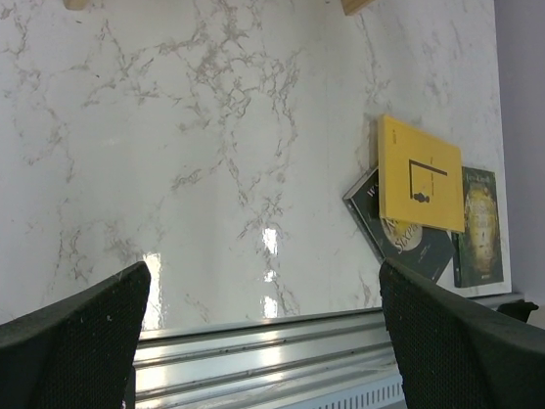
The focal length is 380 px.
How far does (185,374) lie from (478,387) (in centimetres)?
35.2

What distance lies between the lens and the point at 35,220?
31.9 centimetres

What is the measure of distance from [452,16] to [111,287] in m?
0.86

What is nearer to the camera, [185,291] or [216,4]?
[185,291]

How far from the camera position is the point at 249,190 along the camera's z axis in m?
0.45

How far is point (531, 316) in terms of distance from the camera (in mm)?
520

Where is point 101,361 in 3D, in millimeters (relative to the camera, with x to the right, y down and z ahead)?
(-47, 43, 102)

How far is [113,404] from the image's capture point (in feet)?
0.36

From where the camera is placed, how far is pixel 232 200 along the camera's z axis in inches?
17.01

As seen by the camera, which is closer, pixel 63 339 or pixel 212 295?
pixel 63 339

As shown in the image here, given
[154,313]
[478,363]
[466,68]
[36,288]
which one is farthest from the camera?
[466,68]

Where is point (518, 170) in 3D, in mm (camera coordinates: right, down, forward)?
(535, -73, 839)

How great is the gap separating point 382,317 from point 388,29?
458 mm

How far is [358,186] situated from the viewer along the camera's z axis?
53.8 cm

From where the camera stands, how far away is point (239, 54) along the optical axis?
0.46 meters

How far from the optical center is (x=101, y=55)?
366 millimetres

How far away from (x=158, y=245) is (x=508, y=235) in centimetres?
77.9

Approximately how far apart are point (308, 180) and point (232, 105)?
0.14m

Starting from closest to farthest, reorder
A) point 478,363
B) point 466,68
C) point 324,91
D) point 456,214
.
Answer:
point 478,363, point 324,91, point 456,214, point 466,68

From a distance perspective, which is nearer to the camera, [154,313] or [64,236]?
[64,236]

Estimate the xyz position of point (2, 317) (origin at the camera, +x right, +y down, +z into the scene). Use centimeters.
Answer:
(-21.7, 9.1, 29.8)

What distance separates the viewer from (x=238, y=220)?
1.423 feet

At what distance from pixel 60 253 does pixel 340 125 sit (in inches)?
15.15
